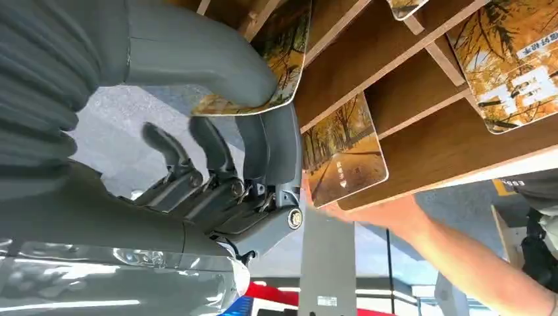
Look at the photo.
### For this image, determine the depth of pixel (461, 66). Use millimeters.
About 125 millimeters.

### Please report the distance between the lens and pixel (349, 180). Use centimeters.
About 16.0 centimeters.

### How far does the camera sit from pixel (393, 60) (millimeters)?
About 125 millimeters.

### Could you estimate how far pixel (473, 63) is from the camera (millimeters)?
About 122 millimeters.

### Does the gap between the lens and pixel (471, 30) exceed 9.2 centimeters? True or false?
True.

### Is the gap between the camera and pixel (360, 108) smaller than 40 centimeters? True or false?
True.

